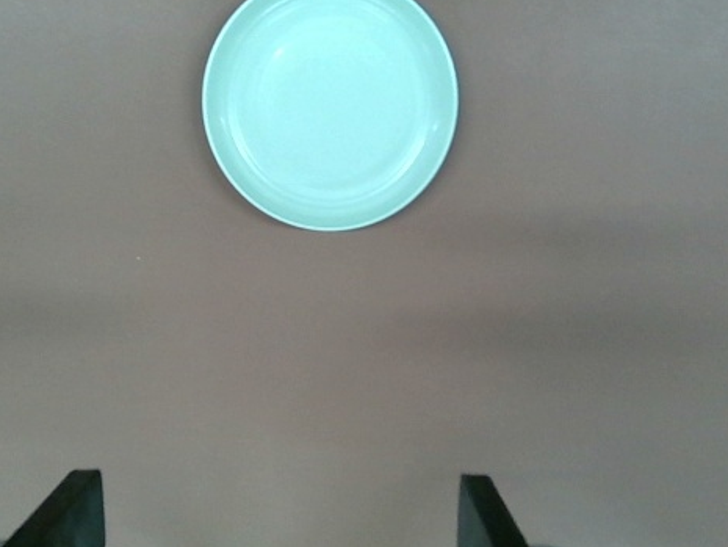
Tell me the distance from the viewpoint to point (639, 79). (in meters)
about 0.506 m
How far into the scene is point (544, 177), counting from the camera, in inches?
about 20.7 in
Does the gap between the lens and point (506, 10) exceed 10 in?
yes
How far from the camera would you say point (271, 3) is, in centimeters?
about 45.2 cm
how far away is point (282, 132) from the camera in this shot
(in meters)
about 0.492 m
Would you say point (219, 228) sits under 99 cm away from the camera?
yes
